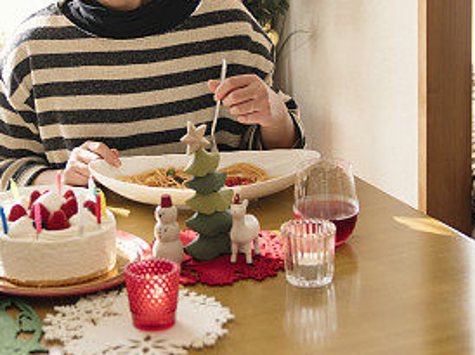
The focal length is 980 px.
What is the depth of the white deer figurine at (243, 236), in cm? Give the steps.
Edges: (246, 201), (245, 262)
Physical size: about 8.2 cm
Apparent size = sqrt((246 - 245)^2 + (262 - 201)^2) = 61 px
Distance = focal length * physical size / apparent size = 980 * 8.2 / 61 = 131.7 cm
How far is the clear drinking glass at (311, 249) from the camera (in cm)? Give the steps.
Edges: (309, 219), (309, 288)
Physical size: about 8.9 cm
Apparent size = 288 - 219 = 69 px
Distance = focal length * physical size / apparent size = 980 * 8.9 / 69 = 126.4 cm
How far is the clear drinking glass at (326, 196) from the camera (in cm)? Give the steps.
Edges: (337, 160), (337, 245)
Physical size: about 11.7 cm
Apparent size = 245 - 160 = 85 px
Distance = focal length * physical size / apparent size = 980 * 11.7 / 85 = 134.9 cm
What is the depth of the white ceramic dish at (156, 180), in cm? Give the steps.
Edges: (92, 170), (318, 160)
Physical size: about 37.4 cm
Apparent size = sqrt((318 - 92)^2 + (170 - 160)^2) = 226 px
Distance = focal length * physical size / apparent size = 980 * 37.4 / 226 = 162.2 cm
